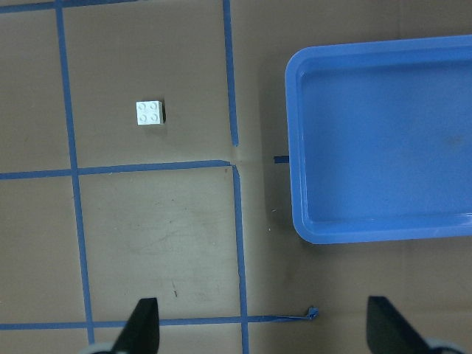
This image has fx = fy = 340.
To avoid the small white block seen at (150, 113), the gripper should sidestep right.
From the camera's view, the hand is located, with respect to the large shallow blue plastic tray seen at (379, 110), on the left.
